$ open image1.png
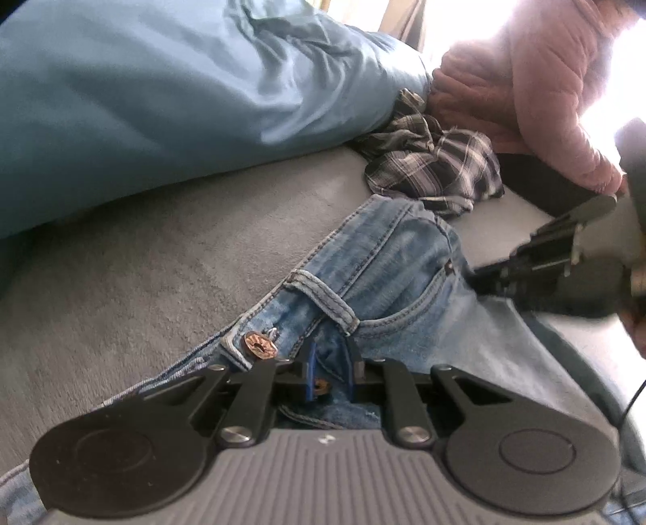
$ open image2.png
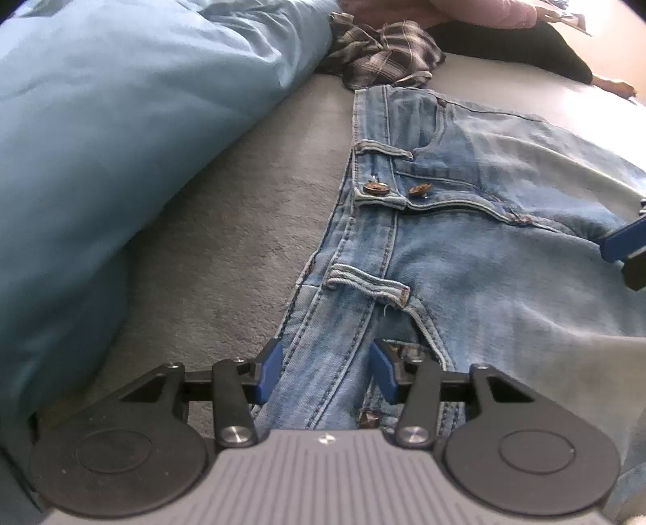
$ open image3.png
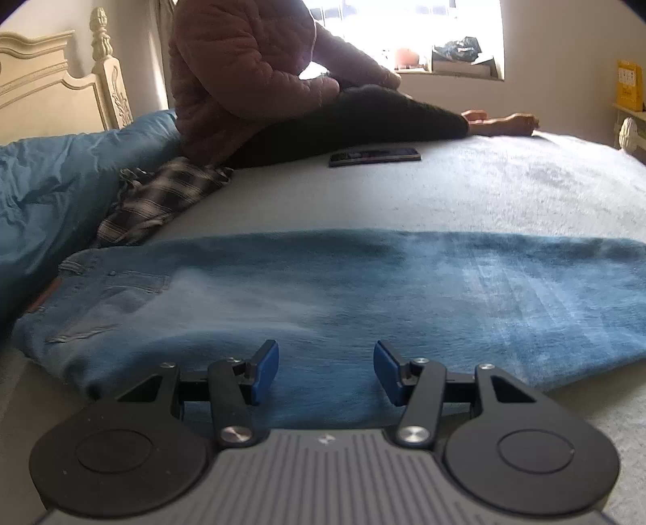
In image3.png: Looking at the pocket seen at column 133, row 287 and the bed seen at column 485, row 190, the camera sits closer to the pocket.
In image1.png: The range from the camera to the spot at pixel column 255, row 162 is 22 cm.
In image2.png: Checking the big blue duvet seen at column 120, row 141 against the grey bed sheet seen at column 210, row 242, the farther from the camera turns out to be the grey bed sheet.
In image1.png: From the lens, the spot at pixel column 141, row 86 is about 10 cm away.
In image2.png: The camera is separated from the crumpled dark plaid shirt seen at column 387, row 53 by 29 cm.
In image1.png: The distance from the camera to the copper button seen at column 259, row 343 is 13 cm.
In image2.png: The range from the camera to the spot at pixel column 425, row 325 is 16 cm.
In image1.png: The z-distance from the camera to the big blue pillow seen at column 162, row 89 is 11 cm.
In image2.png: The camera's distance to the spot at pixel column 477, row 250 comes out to 18 cm.
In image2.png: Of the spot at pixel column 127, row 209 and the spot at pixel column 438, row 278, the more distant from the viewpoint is the spot at pixel column 438, row 278.
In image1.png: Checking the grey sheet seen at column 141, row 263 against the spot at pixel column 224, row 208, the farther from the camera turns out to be the spot at pixel column 224, row 208.
